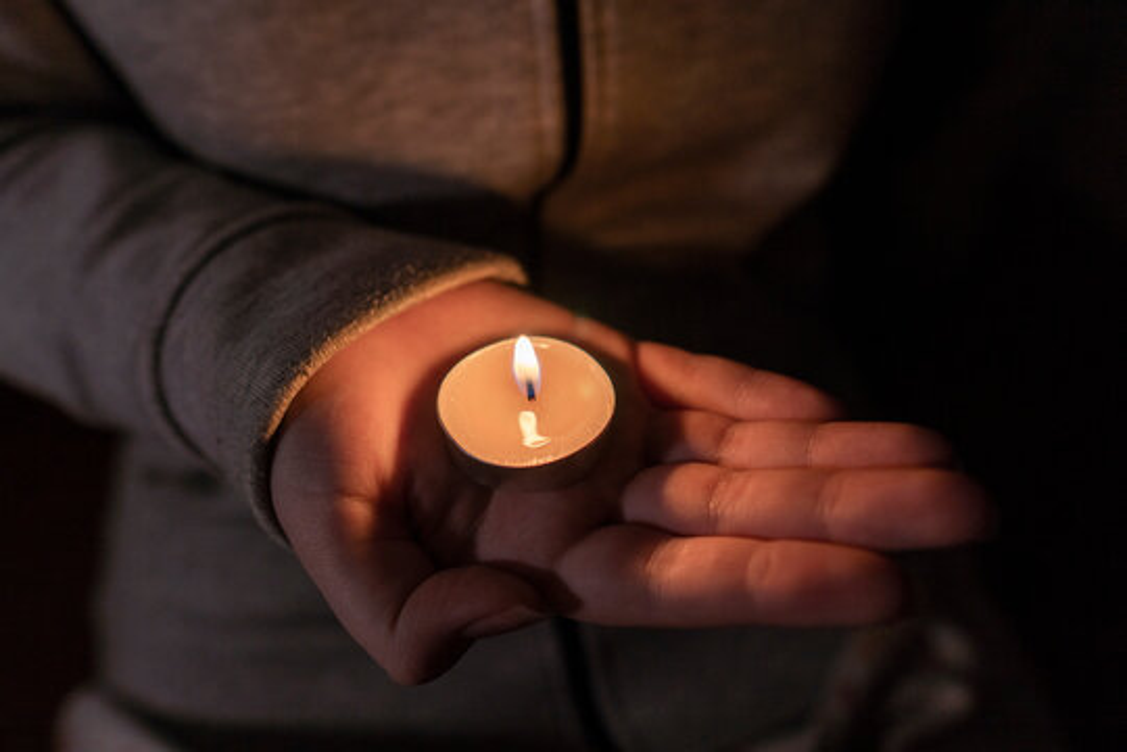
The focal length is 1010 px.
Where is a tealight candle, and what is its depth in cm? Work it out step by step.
Location: (526, 412)
Opposite edges: (439, 416), (612, 408)
Apparent size = sqrt((612 - 439)^2 + (416 - 408)^2) = 173 px
Real size ≈ 3.8 cm
Distance from the camera = focal length * real size / apparent size = 1010 * 3.8 / 173 = 22.2 cm
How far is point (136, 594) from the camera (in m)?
0.269
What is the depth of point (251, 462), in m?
0.196
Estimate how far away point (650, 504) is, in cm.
20.0
